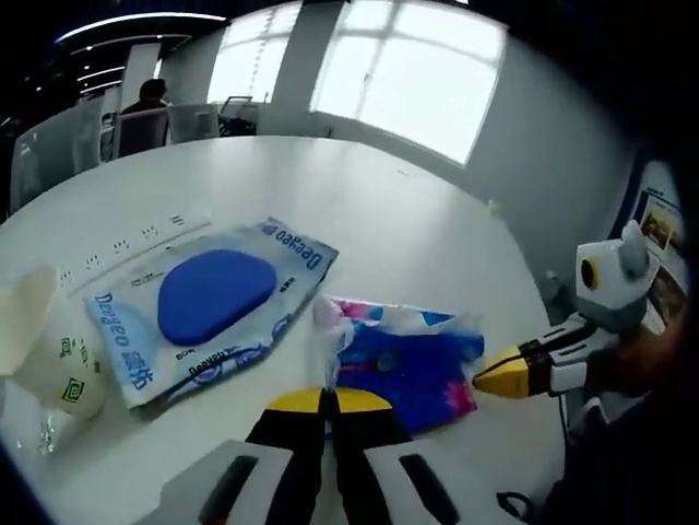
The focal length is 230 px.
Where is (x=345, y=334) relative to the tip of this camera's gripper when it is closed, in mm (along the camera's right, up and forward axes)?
(6, 20, 2)

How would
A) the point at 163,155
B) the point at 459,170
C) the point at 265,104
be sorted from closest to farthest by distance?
the point at 163,155, the point at 459,170, the point at 265,104

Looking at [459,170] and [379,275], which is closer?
[379,275]

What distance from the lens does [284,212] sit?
0.307 m

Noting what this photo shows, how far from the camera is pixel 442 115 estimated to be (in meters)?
1.583

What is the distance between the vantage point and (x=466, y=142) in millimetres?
1571

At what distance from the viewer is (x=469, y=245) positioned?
400mm

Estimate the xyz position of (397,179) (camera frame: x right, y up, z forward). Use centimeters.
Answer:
(16.6, 28.1, 60.6)

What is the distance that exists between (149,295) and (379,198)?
41.5cm

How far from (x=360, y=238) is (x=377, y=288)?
0.091 m

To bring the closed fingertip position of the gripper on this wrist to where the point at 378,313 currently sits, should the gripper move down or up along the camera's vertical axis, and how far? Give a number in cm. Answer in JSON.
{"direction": "up", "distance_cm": 2.4}

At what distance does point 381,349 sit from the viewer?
0.126 meters

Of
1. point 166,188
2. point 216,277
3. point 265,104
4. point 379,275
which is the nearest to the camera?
point 216,277

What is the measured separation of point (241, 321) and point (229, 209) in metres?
0.195

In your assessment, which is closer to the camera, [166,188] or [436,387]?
[436,387]

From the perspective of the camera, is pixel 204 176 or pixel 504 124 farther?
pixel 504 124

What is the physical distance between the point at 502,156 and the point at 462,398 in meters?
2.031

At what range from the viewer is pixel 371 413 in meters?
0.080

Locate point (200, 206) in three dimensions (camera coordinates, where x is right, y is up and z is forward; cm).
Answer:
(-19.8, 10.3, 27.8)

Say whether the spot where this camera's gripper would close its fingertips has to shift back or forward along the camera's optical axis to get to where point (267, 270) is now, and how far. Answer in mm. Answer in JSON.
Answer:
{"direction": "forward", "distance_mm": 70}

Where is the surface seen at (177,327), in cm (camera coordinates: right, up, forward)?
(-11.4, -3.5, 13.3)

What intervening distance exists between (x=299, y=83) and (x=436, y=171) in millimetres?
2073

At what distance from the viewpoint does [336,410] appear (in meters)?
0.088

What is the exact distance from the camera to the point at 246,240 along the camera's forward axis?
0.751 ft

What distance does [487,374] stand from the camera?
0.149 meters

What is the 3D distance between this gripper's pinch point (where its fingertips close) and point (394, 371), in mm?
36

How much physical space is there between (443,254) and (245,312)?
298 millimetres
